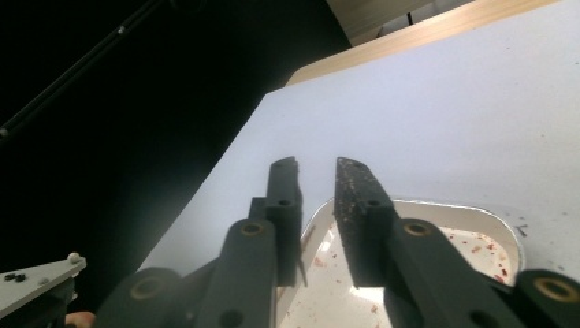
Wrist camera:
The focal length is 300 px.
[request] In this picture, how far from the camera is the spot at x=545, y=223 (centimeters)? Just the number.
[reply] 16.0
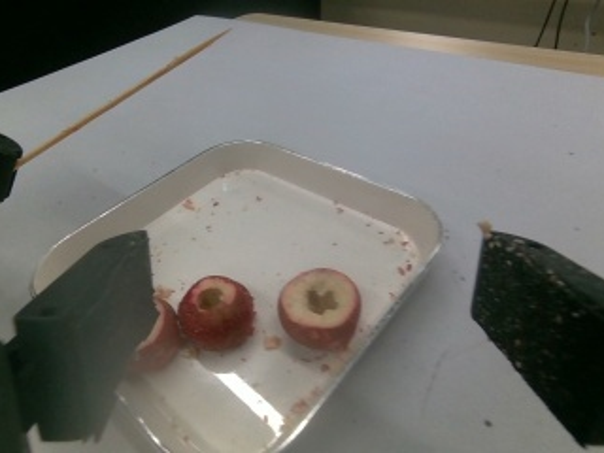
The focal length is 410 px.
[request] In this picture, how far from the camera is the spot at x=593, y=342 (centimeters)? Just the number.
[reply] 6.4
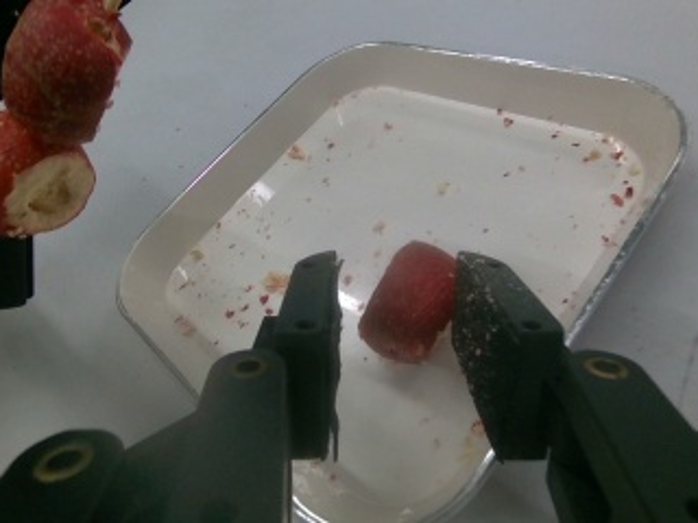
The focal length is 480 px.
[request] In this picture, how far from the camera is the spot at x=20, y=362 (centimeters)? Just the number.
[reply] 19.7
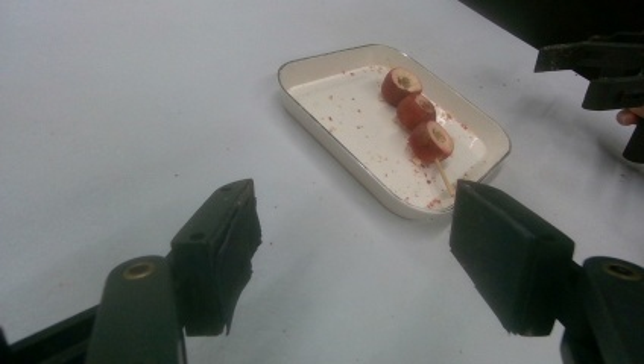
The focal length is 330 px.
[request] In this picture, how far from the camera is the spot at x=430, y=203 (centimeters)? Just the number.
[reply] 21.1
